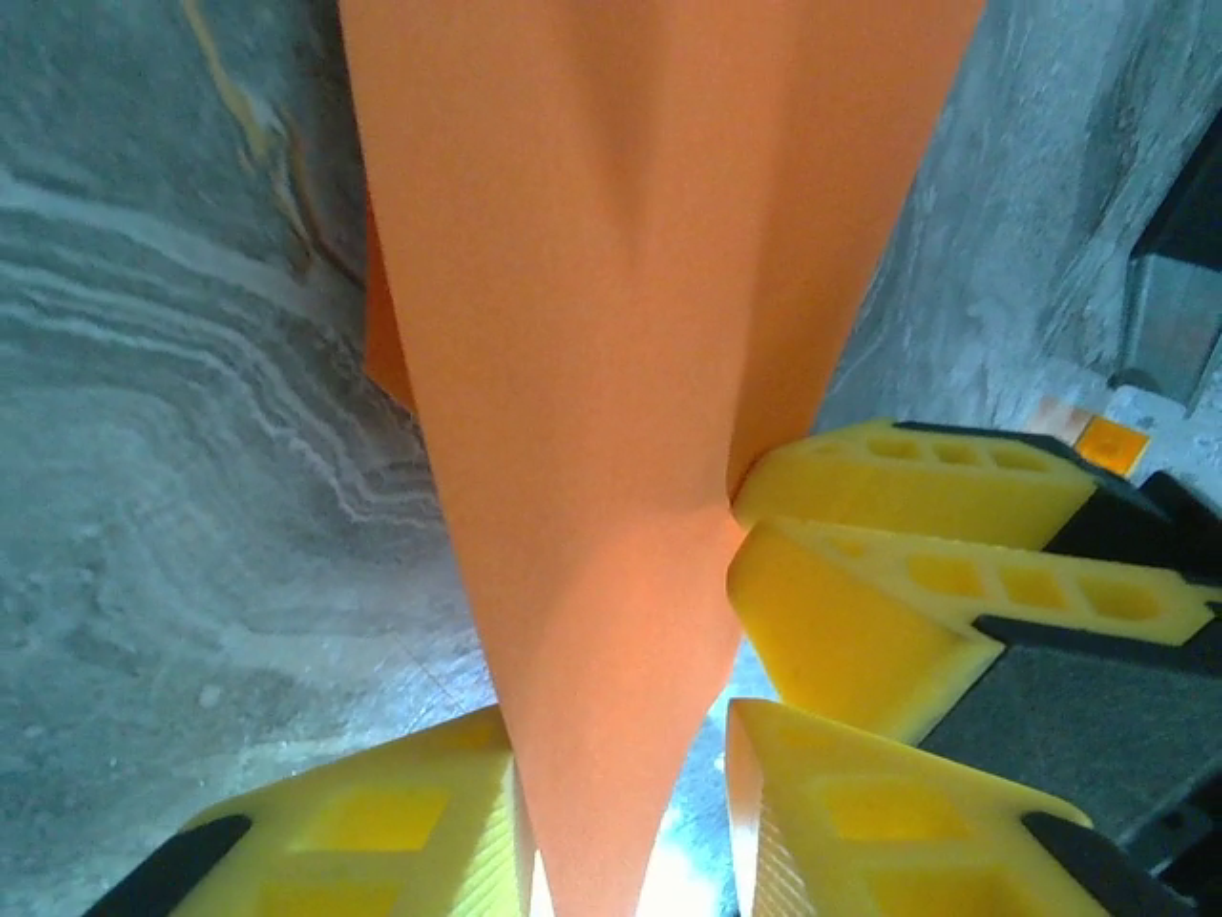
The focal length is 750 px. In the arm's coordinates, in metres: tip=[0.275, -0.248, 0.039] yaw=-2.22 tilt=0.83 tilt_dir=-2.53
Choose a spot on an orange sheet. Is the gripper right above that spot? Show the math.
Orange sheet: pixel (638, 199)
Going straight down, the gripper lands at: (551, 673)
Error right in the image: about 0.023 m
Error up in the image: about 0.056 m
Image right, in the arm's axes = (cos(yaw), sin(yaw)) = (cos(-2.22), sin(-2.22)) = (-0.605, -0.797)
Image up, in the arm's axes = (-sin(yaw), cos(yaw)) = (0.797, -0.605)
Move = error right * image right + error up * image up = 0.023 * (-0.605, -0.797) + 0.056 * (0.797, -0.605) = (0.031, -0.052) m
Goal = tip + move = (0.275, -0.248) + (0.031, -0.052) = (0.306, -0.300) m
Distance to move = sqrt(0.031^2 + (-0.052)^2) = 0.061 m
Lined up (within 0.02 m)? 0.061 >= 0.02, so no
